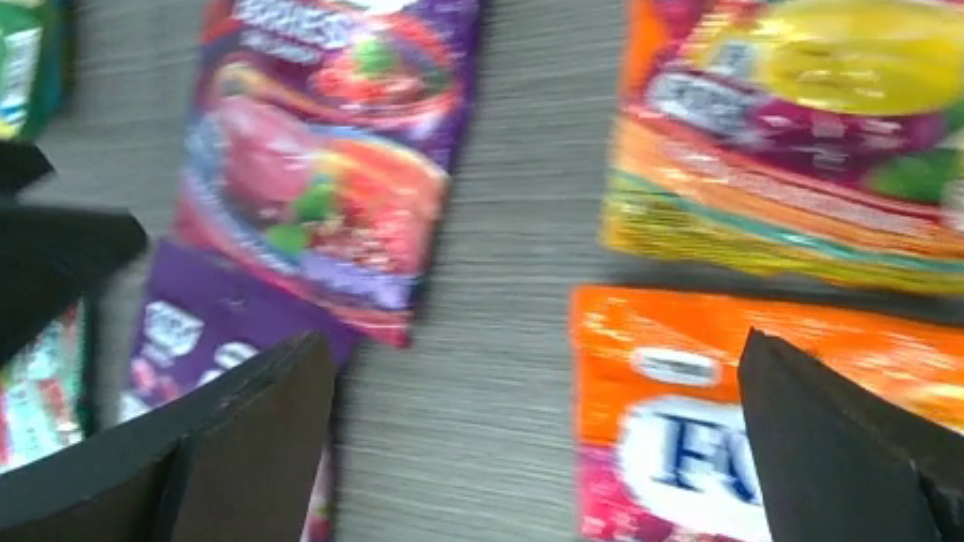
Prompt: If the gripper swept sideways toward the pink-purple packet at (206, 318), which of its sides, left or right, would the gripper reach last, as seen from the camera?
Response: left

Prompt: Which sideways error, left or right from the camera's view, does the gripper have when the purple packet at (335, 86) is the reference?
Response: right

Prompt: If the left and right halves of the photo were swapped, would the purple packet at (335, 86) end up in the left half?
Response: no

